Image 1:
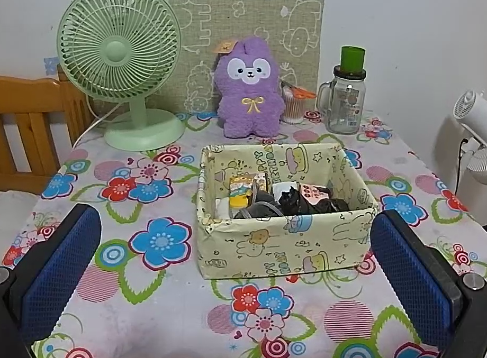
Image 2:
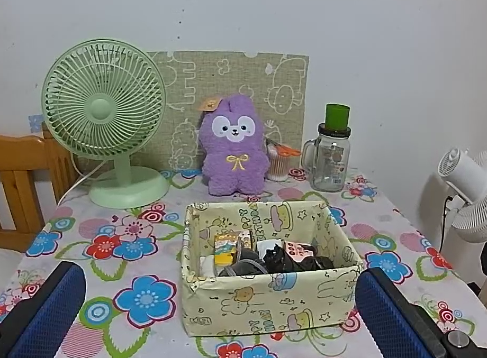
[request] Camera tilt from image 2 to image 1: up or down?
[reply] Down.
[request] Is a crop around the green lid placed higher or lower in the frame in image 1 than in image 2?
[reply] Higher.
